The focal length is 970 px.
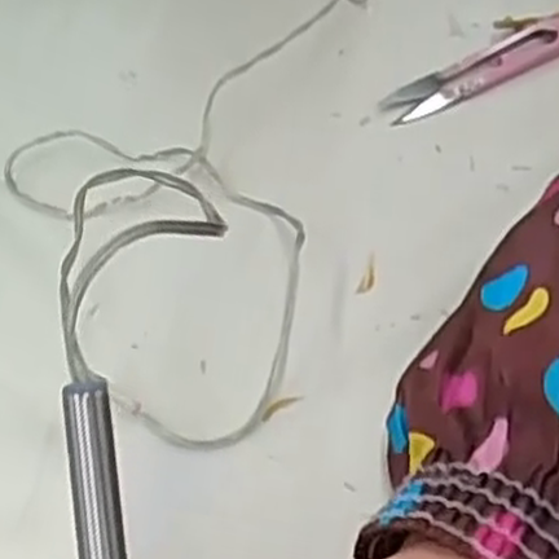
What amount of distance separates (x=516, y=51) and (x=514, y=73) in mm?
13

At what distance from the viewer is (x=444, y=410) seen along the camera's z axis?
0.273m

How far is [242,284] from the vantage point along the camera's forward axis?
0.377m

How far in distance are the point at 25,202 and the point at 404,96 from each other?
7.13 inches

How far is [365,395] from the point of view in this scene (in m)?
0.331

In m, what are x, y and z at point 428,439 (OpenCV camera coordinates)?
(0.041, 0.043, 0.272)

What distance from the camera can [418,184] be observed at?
407mm

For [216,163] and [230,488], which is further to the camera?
[216,163]

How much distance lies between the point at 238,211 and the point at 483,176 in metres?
0.103

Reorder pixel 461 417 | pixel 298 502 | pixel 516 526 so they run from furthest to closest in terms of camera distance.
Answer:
pixel 298 502, pixel 461 417, pixel 516 526

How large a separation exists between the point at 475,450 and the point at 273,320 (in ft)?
0.414

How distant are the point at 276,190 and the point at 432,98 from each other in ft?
0.314

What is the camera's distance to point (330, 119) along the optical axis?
0.455 metres

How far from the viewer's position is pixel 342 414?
32.8 centimetres

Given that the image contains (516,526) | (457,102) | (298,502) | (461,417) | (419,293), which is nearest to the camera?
(516,526)

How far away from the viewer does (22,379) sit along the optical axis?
0.343 m

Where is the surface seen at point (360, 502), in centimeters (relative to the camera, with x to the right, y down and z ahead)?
(2.5, 6.9, 30.8)

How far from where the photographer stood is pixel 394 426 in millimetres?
307

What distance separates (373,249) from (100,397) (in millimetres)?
215

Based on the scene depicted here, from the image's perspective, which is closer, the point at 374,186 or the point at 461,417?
the point at 461,417

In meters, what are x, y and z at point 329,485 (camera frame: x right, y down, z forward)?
(0.015, 0.065, 0.312)

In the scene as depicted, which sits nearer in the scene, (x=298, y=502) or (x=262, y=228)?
(x=298, y=502)

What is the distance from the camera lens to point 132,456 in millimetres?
320
